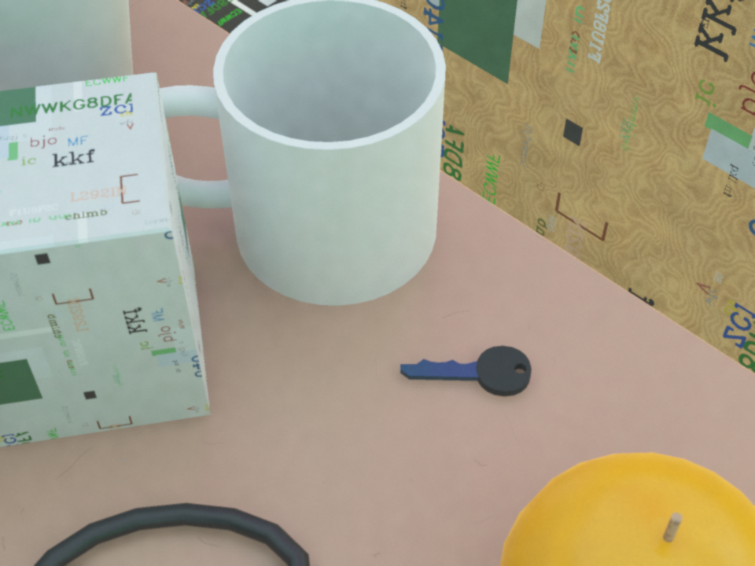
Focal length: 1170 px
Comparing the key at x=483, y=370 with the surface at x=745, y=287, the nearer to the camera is the key at x=483, y=370.
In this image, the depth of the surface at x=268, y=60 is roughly 40.2 cm.
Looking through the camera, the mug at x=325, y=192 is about 36.3 cm away.
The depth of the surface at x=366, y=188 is 36.4 cm.
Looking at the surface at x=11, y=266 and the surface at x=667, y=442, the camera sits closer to the surface at x=11, y=266.
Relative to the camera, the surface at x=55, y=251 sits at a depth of 30.6 cm.
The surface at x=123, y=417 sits 37.1 cm from the camera.
